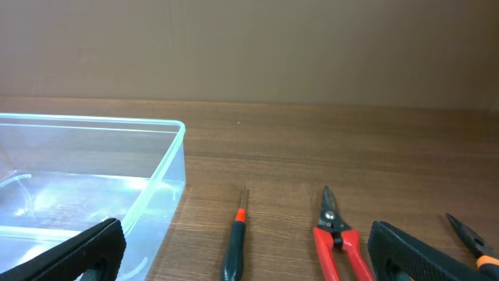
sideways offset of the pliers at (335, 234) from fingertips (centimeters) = 10.1 right
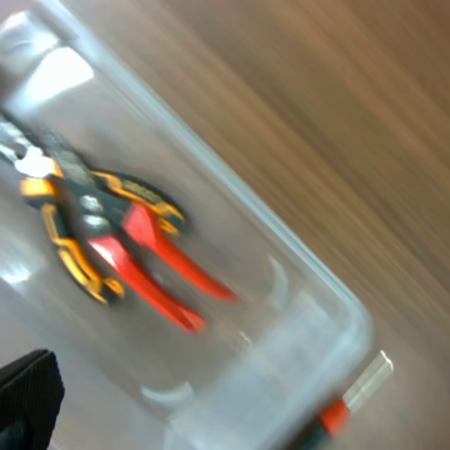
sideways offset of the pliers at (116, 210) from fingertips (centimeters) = 9.8 left
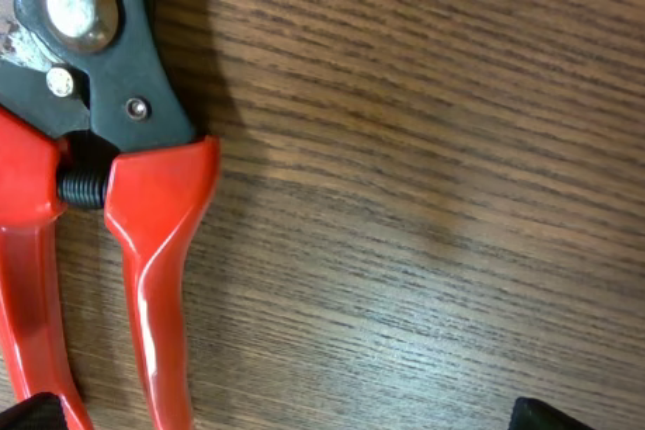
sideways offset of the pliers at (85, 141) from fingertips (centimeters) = 4.3 left
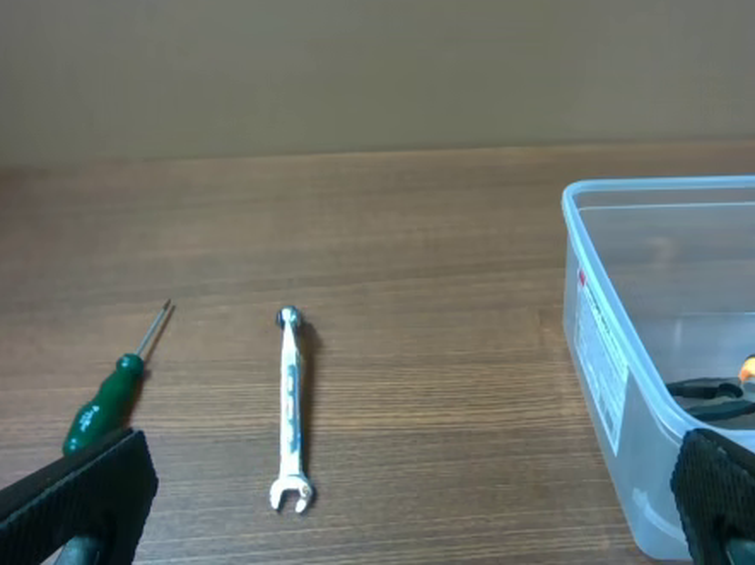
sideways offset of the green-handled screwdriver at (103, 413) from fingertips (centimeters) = 17.1 left
